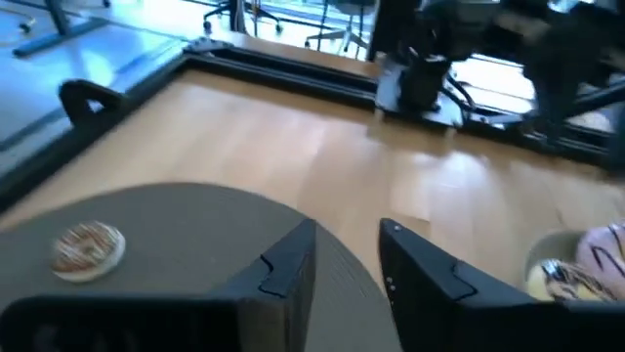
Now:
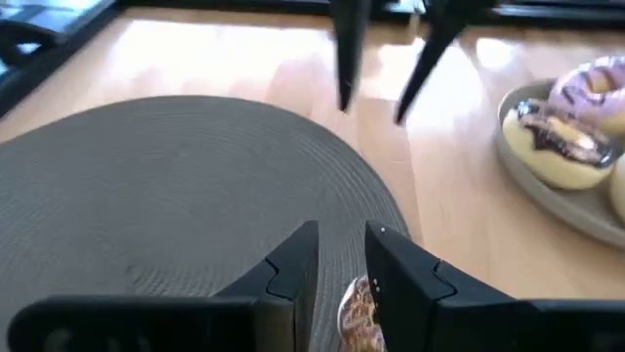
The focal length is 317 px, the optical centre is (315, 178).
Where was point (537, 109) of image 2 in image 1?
[563, 272]
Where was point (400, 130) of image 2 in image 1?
hidden
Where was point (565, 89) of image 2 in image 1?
[594, 248]
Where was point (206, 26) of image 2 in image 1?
[254, 103]
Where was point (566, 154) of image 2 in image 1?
hidden
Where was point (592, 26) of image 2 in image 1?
[623, 168]
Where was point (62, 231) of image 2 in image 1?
hidden
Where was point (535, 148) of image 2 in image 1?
hidden
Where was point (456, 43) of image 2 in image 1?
[487, 163]
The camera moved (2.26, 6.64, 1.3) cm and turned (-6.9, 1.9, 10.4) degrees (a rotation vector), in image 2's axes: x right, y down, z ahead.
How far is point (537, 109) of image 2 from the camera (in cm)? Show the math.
Same point in image 1: (563, 272)
Lens distortion: small
Corrected for the turn = (563, 272) rotated by (6.9, -1.9, -10.4) degrees = (551, 187)
Parallax in y = 187 - 109 = 78 px
Pixels from centre = 187 - 178 = 9 px
Depth = (focal length * move down - pixels from centre * move ahead) / parallax = (317 * 6.64 - 9 * 1.3) / 78 = (2104.88 - 11.7) / 78 = 2093.18 / 78 = 26.8 cm
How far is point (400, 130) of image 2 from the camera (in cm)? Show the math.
Same point in image 1: hidden, so can't triangulate
Depth: about 31.7 cm
